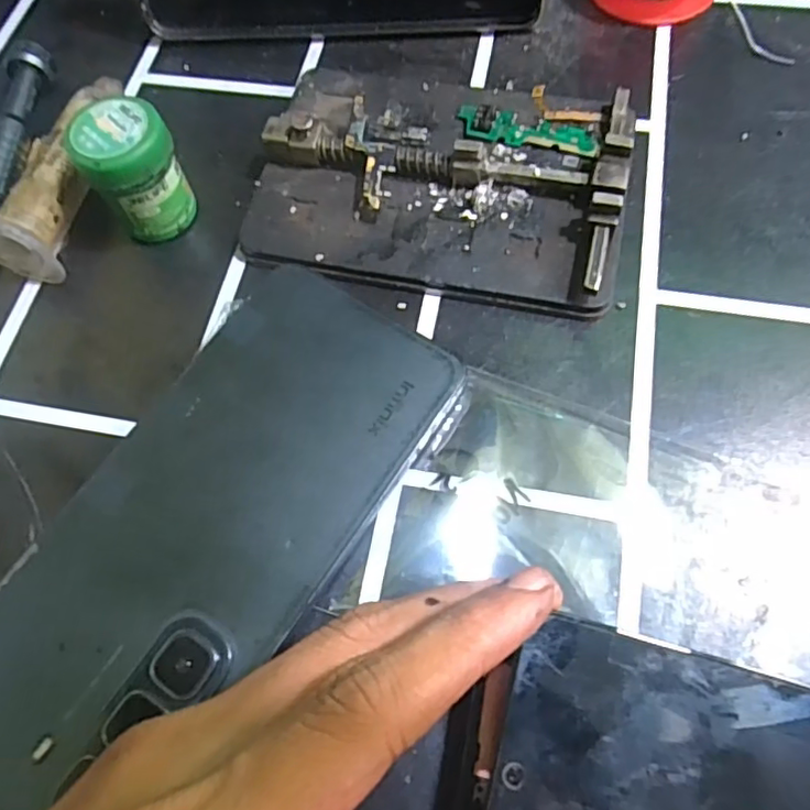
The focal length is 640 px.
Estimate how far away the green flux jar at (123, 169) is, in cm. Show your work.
Edge pixels: (99, 100), (169, 241)
Real span ≈ 5.4 cm
Span in the image = √((169 − 99)² + (241 − 100)²) = 157 px
Depth = focal length × real span / span in the image = 640 × 5.4 / 157 = 22.0 cm
